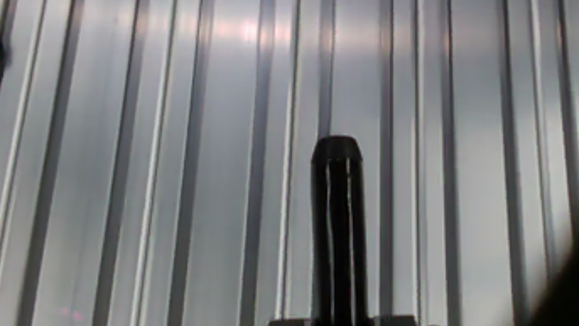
The camera is separated from point (544, 174) by 46.8 centimetres.
The distance from the camera to point (200, 184) is 46.9 centimetres.
Point (407, 117) sits 48.2 centimetres from the camera.
As far as I can tell, point (424, 168) is 47.1 centimetres from the camera.
Point (492, 19) lies at roughly 50.5 centimetres from the camera.
The photo places point (5, 163) at a depth of 47.5 centimetres.
The depth of point (144, 203) is 46.5 centimetres.
